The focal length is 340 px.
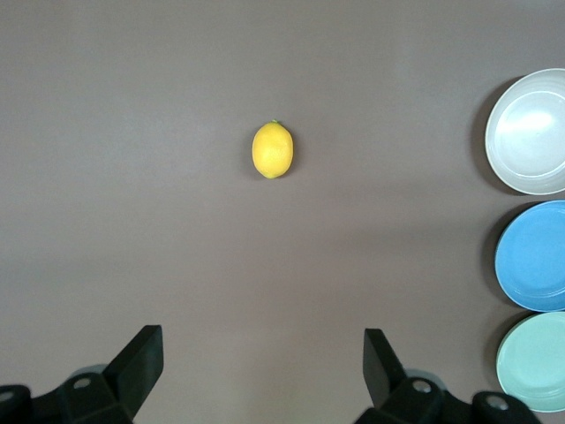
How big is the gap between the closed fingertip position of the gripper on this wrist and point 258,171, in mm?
440

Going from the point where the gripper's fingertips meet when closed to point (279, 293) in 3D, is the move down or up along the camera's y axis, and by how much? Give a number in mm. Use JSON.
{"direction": "down", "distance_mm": 77}

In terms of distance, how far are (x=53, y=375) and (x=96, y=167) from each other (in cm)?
40.3

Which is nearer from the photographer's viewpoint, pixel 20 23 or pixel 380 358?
pixel 380 358

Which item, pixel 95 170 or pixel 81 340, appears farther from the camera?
pixel 81 340

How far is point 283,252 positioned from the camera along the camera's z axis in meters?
0.601

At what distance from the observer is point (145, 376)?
0.432ft

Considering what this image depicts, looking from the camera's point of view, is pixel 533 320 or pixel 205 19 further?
pixel 533 320

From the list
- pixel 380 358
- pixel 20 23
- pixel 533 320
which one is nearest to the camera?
pixel 380 358

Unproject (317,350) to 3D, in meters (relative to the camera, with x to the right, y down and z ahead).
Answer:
(0.059, 0.247, 0.628)

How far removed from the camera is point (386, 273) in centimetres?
60.8

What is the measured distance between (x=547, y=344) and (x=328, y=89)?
1.991 ft

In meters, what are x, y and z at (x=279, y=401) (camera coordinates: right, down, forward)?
(-0.011, 0.351, 0.643)

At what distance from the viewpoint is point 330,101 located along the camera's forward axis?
564 millimetres

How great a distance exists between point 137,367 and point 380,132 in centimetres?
53.2

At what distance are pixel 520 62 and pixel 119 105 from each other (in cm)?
66.2

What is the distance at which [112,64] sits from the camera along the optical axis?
55.3 centimetres

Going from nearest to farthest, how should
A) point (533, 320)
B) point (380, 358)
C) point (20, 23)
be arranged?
point (380, 358) < point (20, 23) < point (533, 320)

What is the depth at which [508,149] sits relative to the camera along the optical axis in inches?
22.51

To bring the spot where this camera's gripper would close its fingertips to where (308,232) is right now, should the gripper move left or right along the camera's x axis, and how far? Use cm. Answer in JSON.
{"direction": "right", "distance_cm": 5.1}

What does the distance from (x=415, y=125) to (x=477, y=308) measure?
0.349 metres

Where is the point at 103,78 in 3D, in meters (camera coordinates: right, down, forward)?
(-0.298, -0.226, 0.556)

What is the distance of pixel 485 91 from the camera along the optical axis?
22.07 inches

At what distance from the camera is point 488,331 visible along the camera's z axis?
24.60 inches

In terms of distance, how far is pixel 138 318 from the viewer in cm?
61.9

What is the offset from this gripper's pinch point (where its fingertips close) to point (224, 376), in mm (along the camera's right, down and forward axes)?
(-103, 238, 471)

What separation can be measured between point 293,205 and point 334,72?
22.7cm
